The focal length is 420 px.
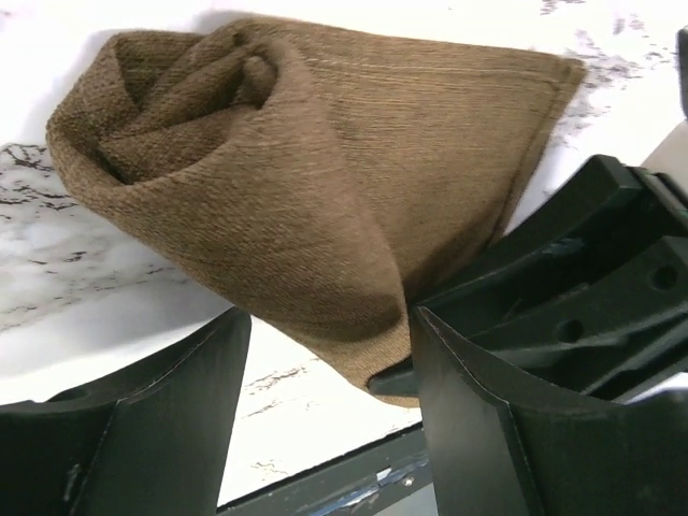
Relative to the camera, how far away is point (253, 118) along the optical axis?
0.09 meters

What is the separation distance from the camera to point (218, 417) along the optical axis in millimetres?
114

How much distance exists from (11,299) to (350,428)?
8.11 inches

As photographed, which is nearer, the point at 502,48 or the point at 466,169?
the point at 502,48

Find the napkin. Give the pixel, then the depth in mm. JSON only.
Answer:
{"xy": [301, 183], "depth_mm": 100}

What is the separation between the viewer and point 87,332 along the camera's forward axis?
0.13 metres

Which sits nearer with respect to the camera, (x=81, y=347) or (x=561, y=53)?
(x=81, y=347)

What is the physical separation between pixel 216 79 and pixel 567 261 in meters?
0.15

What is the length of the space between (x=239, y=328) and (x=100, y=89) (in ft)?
0.25

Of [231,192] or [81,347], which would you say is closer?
[231,192]

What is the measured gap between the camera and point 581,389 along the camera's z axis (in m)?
0.16

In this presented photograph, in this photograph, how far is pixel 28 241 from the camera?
10.4 centimetres

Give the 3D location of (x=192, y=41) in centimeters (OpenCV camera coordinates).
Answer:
(-3.5, -5.1, 9.6)

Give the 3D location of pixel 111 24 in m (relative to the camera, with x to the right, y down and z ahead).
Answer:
(-0.050, -0.050, 0.088)

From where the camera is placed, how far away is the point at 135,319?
0.13m

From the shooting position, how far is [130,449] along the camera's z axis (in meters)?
0.07

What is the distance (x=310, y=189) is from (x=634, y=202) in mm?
125

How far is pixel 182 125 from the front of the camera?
0.10m
